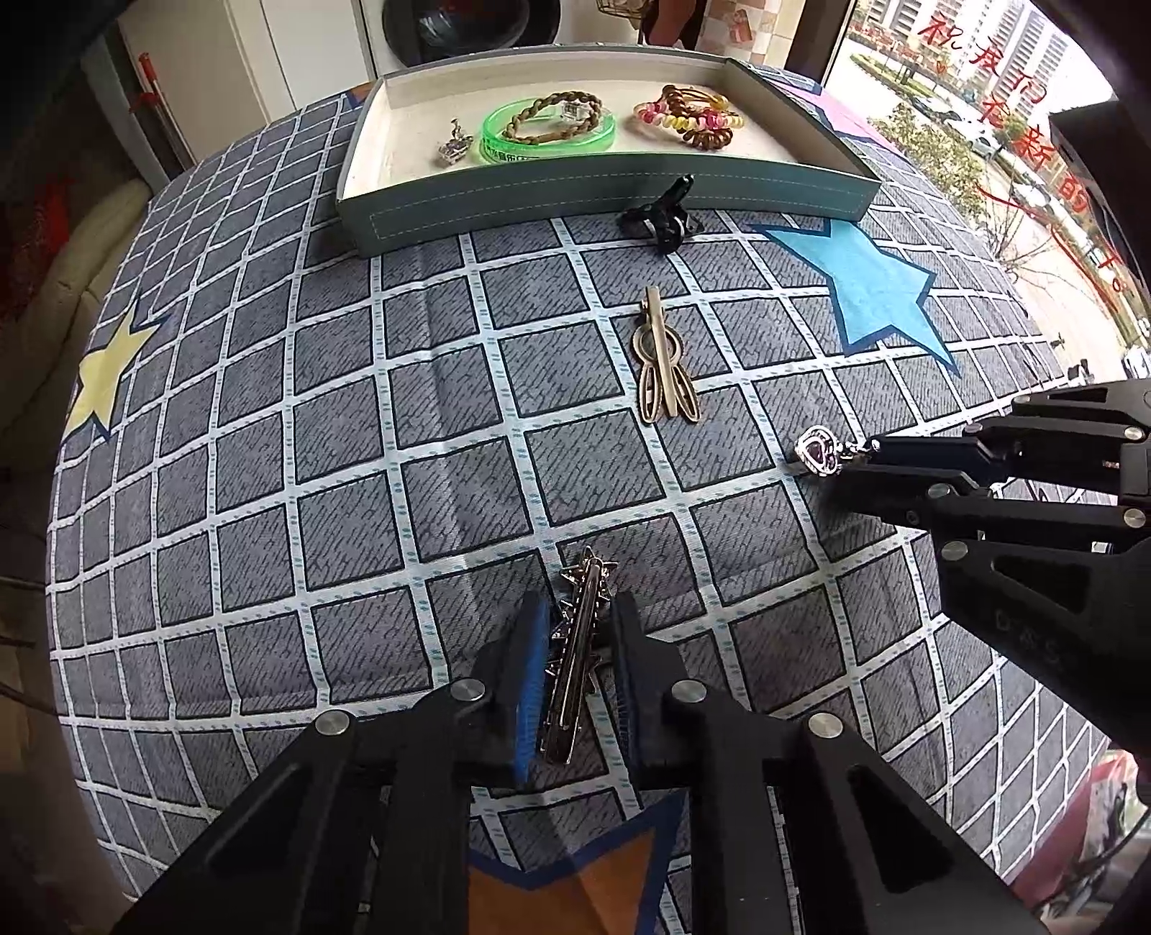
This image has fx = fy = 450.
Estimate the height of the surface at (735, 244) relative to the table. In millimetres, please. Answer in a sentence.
It's 0 mm up.

